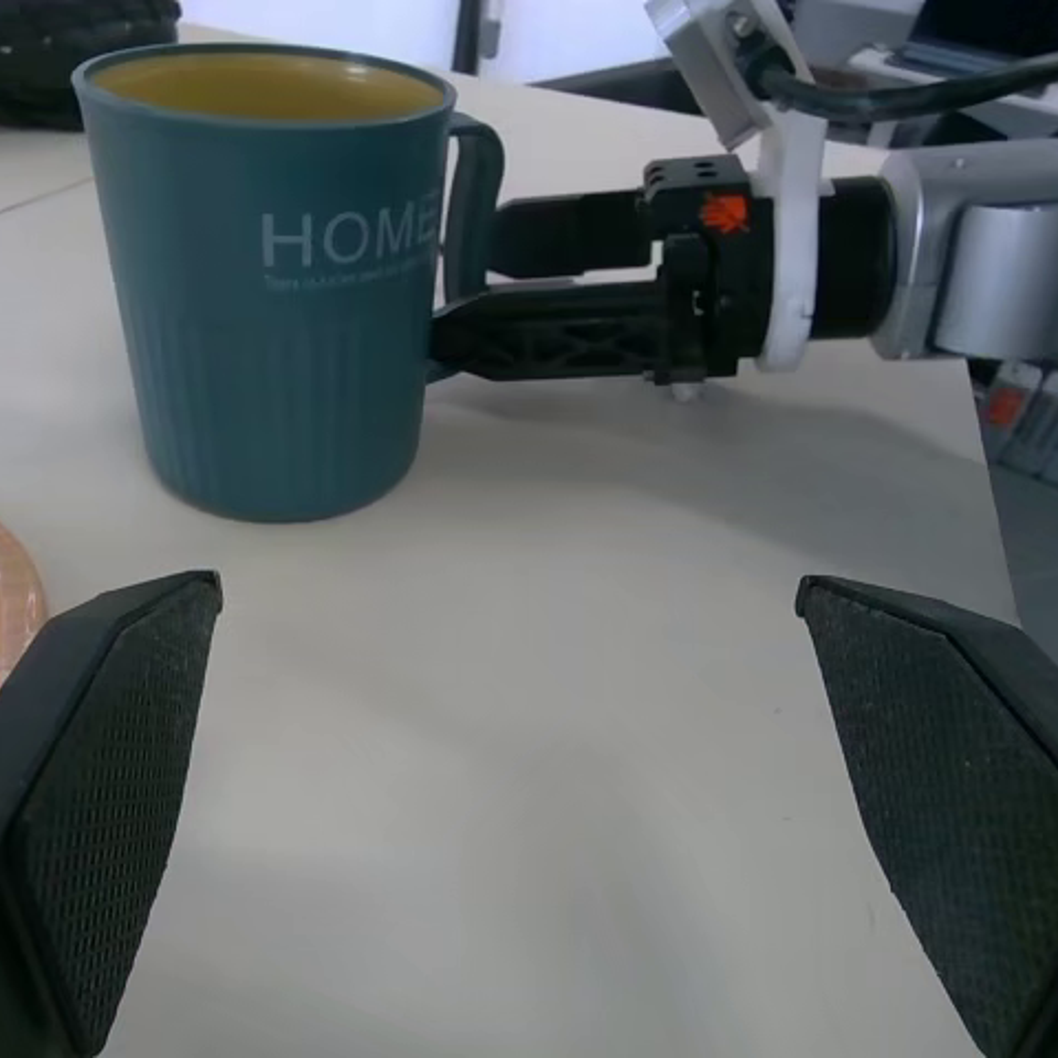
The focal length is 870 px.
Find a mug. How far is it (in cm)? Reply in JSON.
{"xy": [270, 175], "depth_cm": 16.5}
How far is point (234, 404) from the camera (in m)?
0.199
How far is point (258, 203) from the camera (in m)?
0.169
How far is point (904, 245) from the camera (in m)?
0.232
